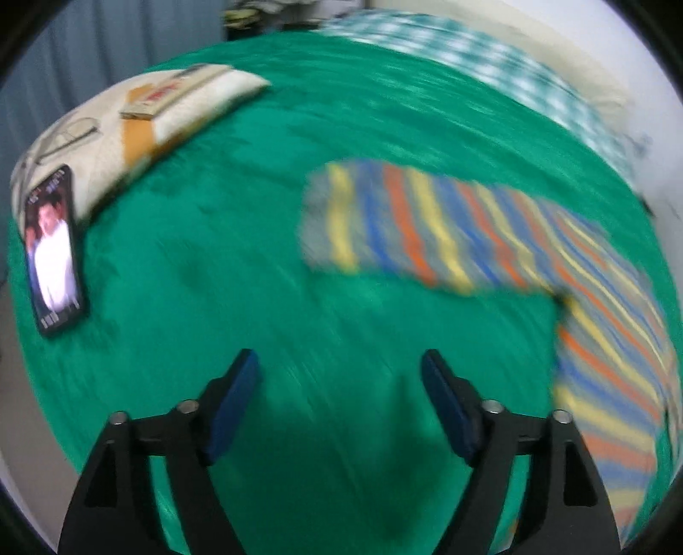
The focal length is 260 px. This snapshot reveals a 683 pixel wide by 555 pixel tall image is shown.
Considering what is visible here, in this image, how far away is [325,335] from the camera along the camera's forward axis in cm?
16.1

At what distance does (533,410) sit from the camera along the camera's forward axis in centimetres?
14.5

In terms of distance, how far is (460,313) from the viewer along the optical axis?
177 millimetres

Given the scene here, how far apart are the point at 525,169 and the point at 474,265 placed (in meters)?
0.25

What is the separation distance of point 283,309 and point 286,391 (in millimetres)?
52

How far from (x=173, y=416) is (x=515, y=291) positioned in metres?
0.25

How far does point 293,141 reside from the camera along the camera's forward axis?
0.25m

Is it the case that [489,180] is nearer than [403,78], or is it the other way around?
[489,180]

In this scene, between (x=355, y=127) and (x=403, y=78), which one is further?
(x=403, y=78)

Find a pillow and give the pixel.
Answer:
(128, 128)

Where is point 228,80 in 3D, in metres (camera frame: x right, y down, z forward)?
(-0.153, -0.286, 0.266)

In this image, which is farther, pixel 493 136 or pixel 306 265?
pixel 493 136

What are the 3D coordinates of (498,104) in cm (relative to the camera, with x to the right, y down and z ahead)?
(42.1, -46.7, 47.4)

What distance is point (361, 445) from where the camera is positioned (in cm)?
13.2

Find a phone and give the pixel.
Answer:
(53, 252)

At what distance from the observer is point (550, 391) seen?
15.1 cm

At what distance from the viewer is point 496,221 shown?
219 mm

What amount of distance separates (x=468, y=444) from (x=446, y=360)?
0.10 meters

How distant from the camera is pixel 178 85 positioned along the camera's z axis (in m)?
0.23
